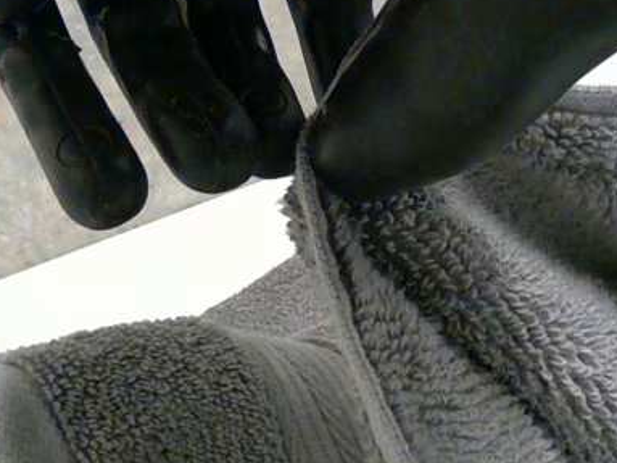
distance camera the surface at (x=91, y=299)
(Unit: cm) 48.5
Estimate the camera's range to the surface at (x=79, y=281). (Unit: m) 0.526
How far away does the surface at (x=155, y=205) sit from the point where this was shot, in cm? 61.9
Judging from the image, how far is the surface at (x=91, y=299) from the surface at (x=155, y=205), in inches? 6.1
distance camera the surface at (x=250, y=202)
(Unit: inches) 23.3
